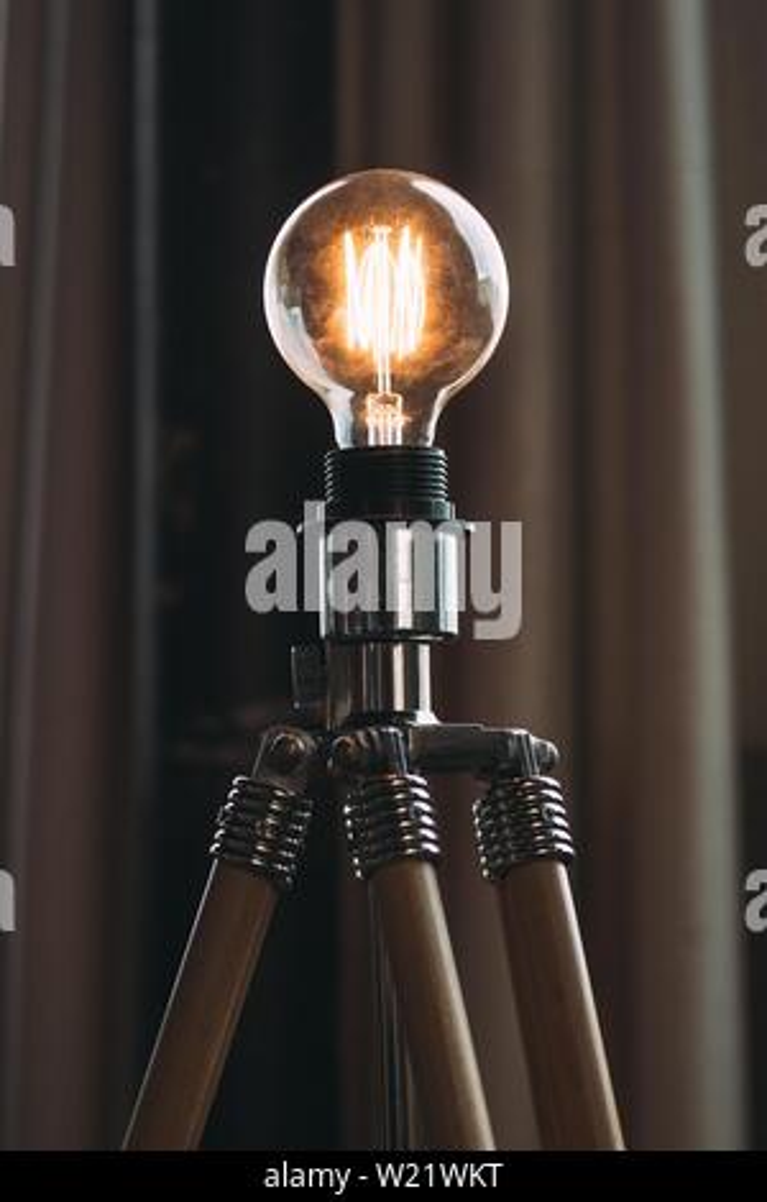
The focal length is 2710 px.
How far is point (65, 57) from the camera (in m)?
1.340
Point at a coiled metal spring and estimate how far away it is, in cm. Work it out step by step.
Position in the image: (262, 829)
Opposite edges: (236, 778), (290, 886)
Span in pixels = √((290 - 236)² + (886 - 778)²) = 121 px
True span ≈ 4.2 cm
Distance from the camera = focal length · true span / span in pixels = 2710 · 4.2 / 121 = 94.1 cm
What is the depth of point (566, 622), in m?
1.280
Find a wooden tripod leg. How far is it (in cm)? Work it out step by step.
Position in the image: (203, 1011)
Opposite edges: (157, 1149), (249, 873)
Span in pixels = √((249 - 157)² + (1149 - 873)²) = 291 px
True span ≈ 10.1 cm
Distance from the camera = focal length · true span / span in pixels = 2710 · 10.1 / 291 = 94.1 cm
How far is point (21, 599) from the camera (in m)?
1.306
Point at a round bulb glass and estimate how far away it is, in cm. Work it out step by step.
Position in the image: (387, 303)
Opposite edges: (382, 443), (389, 172)
Span in pixels = √((389 - 382)² + (443 - 172)²) = 271 px
True span ≈ 10.2 cm
Distance from the camera = focal length · true span / span in pixels = 2710 · 10.2 / 271 = 102.0 cm
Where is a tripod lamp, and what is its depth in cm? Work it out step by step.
Position in the image: (371, 694)
Opposite edges: (379, 172), (433, 1147)
Span in pixels = √((433 - 379)² + (1147 - 172)²) = 976 px
True span ≈ 34.8 cm
Distance from the camera = focal length · true span / span in pixels = 2710 · 34.8 / 976 = 96.6 cm
